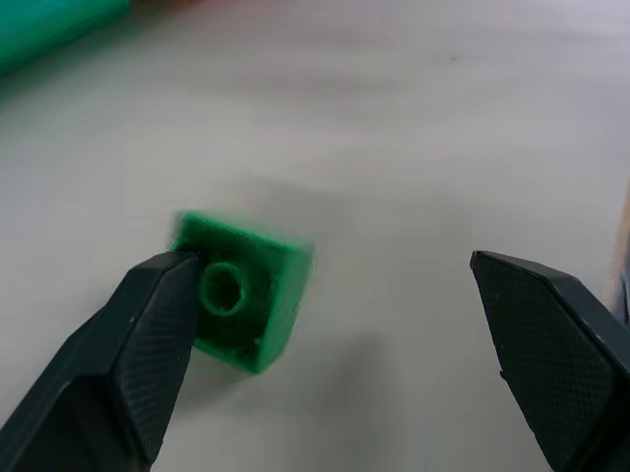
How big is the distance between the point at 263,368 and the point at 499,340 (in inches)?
2.14

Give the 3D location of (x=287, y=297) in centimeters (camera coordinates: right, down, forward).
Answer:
(-0.7, 1.5, 9.9)

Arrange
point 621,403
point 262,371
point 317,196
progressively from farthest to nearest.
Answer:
1. point 317,196
2. point 262,371
3. point 621,403

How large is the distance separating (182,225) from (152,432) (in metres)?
0.046

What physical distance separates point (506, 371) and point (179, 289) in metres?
0.071

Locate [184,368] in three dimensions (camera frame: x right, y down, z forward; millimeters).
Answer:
(-26, 27, 80)

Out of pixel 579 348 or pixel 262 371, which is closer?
pixel 579 348

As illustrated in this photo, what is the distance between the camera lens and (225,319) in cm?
9.3

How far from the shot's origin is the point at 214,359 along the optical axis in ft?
0.333

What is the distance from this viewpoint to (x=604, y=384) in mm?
57

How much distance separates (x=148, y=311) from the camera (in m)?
0.065

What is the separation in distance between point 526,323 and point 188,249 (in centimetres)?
7.4

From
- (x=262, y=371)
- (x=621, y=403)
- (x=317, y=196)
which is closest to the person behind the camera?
(x=621, y=403)

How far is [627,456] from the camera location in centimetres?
5.6

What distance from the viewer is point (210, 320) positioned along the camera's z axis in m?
0.093

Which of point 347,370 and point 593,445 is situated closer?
point 593,445

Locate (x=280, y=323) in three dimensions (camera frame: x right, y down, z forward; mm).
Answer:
(-8, 22, 98)

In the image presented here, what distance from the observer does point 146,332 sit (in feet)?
0.209

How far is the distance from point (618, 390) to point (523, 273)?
0.027m

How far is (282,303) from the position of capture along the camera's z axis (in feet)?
0.315

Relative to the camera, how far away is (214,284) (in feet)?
0.311

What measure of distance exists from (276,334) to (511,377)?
2.11 inches

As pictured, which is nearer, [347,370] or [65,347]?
[65,347]
